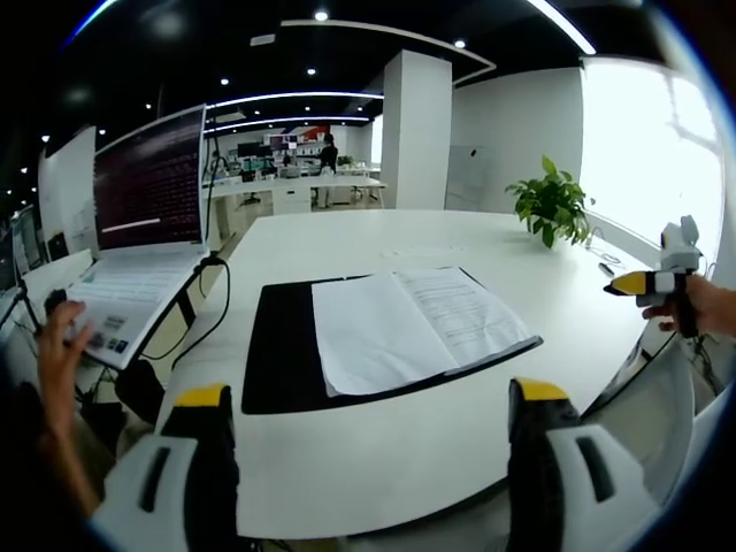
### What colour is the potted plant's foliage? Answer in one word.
Green

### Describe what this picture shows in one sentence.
A wide-angle view of an office shows a white table with open papers on a dark folder or mat, a leafy plant, a laptop on the left, and a person's hand holding a gripper-like device on the right.

### I need the actual distance from point (270, 418) to the folder at (282, 346), not the on-screen one. Reply in plain English.
roughly 0.127 m

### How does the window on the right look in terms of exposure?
Very bright and overexposed

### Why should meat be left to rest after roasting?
Resting lets the juices settle back into the meat so it stays moist when sliced.

